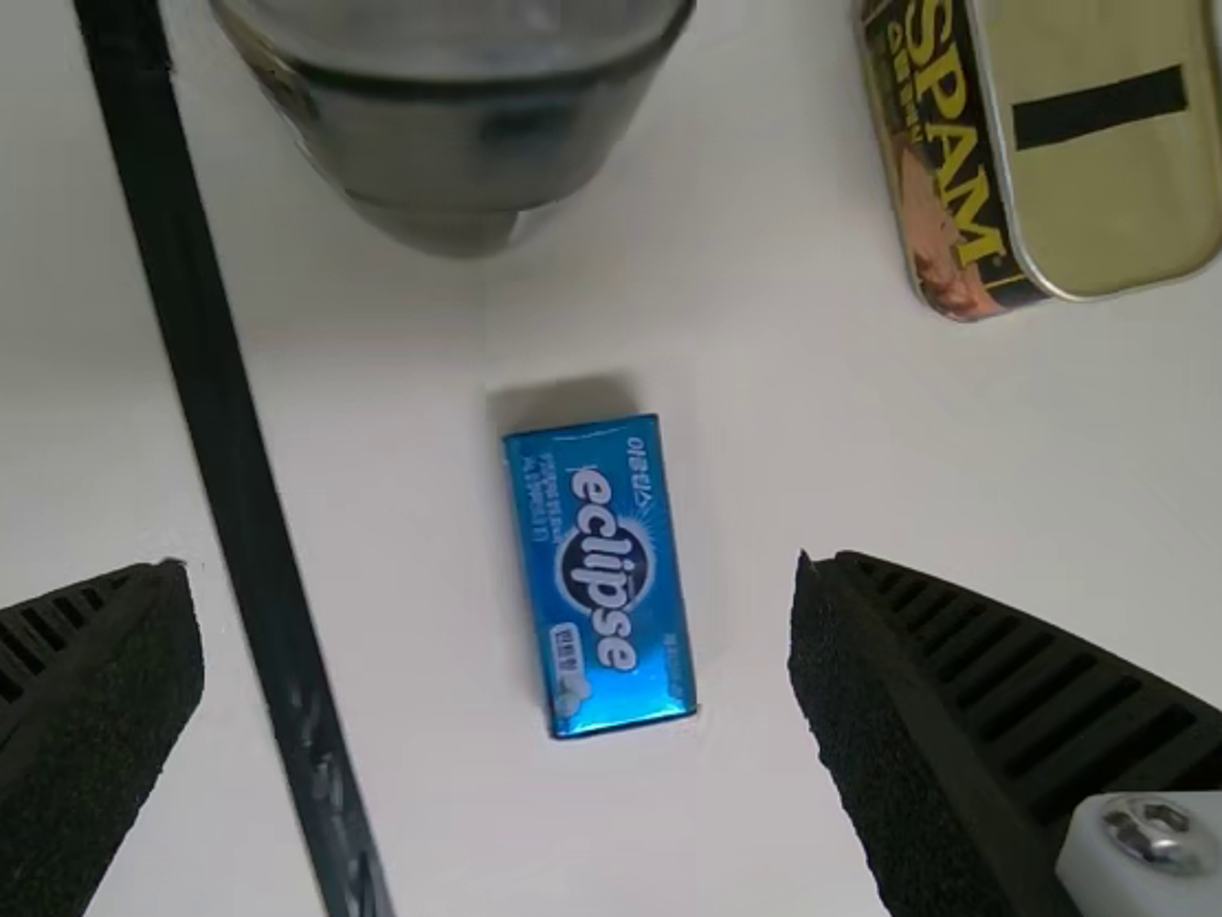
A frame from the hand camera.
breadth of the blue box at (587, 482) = 4 cm
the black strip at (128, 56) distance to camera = 21 cm
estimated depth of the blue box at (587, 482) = 21 cm
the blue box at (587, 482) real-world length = 7 cm
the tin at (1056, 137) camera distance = 20 cm
